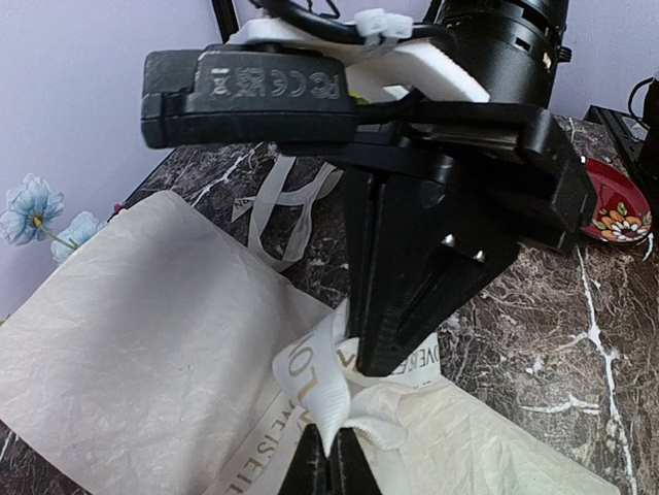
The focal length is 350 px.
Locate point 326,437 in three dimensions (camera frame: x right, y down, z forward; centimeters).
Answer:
(0.2, 4.7, 8.0)

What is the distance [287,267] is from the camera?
338mm

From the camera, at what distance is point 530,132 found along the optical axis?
7.4 cm

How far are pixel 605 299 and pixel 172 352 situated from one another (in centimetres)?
35.7

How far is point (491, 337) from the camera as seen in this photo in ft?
0.844

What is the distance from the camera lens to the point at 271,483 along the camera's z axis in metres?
0.139

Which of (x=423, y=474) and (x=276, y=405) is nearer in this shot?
(x=423, y=474)

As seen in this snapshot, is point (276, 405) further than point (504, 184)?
Yes

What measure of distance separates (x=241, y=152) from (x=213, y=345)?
14.86 inches

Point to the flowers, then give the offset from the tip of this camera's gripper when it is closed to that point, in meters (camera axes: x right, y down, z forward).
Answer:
(33, 206), offset (-0.248, -0.090, 0.139)

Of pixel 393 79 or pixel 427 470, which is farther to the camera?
pixel 427 470

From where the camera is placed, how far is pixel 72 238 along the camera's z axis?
285mm

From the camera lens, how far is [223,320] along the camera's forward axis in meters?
0.204

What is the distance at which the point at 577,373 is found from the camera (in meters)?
0.219

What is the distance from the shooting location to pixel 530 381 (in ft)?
0.740

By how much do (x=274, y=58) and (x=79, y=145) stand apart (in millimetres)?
488

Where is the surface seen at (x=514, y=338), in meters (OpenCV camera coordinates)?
(0.158, 0.073, 0.253)

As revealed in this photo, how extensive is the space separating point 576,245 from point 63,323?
0.430 metres
